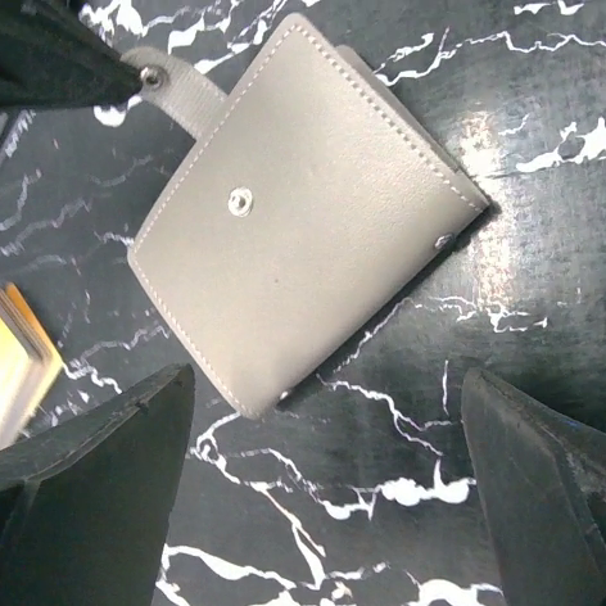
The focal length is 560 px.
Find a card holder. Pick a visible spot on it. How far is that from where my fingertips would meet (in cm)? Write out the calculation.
Where the fingertips would meet: at (325, 379), depth ≈ 14.9 cm
Card holder: at (319, 198), depth ≈ 16.4 cm
Forward = object depth - fingertip depth = 16.4 - 14.9 = 1.5 cm
Right of the fingertips ≈ -0.2 cm
Down from the fingertips ≈ -5.2 cm
Total distance = sqrt(forward^2 + right^2 + down^2) = sqrt(1.5^2 + (-0.2)^2 + (-5.2)^2) = 5.4 cm
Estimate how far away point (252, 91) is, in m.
0.166
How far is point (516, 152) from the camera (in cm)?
15.8
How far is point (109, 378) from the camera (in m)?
0.242
